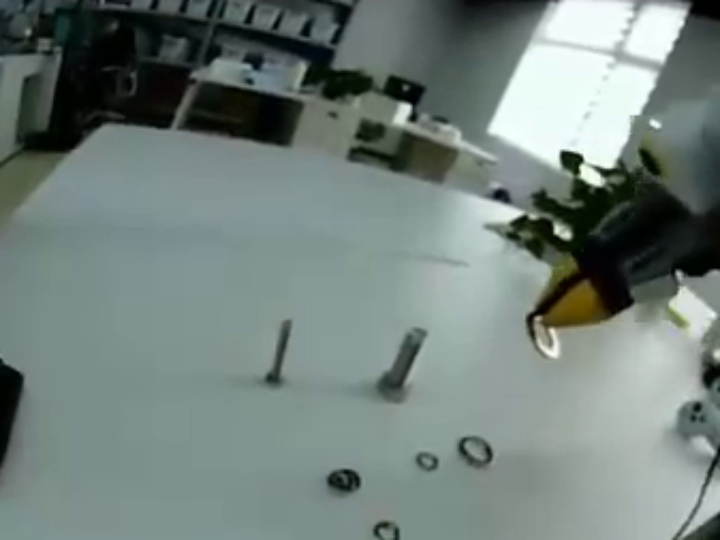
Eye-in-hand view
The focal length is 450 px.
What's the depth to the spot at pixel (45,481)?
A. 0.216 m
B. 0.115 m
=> A.
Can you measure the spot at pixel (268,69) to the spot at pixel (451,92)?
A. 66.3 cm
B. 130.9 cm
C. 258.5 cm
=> C.
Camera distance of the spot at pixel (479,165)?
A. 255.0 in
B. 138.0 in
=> B.
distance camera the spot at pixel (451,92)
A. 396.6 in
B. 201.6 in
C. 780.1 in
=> B.
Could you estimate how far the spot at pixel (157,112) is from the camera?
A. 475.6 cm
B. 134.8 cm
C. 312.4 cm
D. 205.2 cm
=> A.
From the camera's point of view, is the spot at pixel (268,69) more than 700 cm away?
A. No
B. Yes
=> A.
